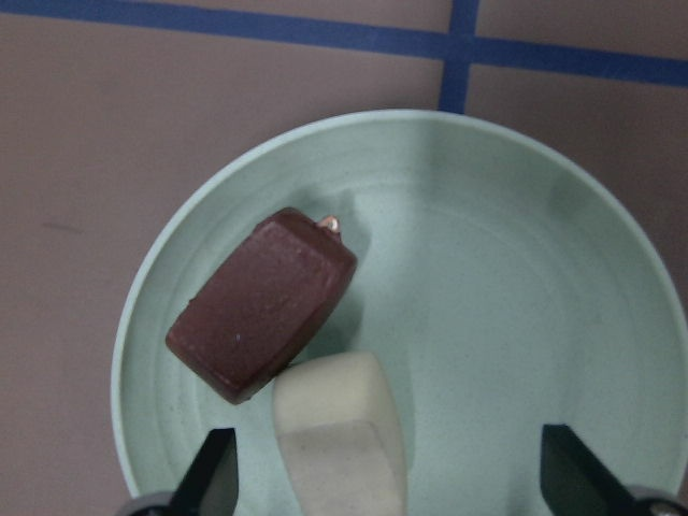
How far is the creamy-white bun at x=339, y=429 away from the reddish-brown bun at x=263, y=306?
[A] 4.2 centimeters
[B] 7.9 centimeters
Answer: A
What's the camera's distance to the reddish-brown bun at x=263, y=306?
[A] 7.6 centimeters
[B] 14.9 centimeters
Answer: B
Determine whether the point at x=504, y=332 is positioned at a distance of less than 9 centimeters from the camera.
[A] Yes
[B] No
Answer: B
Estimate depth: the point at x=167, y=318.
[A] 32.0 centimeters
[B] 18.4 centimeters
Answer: B
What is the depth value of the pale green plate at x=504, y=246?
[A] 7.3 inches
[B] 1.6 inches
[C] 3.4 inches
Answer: A
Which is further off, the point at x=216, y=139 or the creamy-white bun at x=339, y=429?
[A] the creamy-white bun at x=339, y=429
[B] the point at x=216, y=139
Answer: B
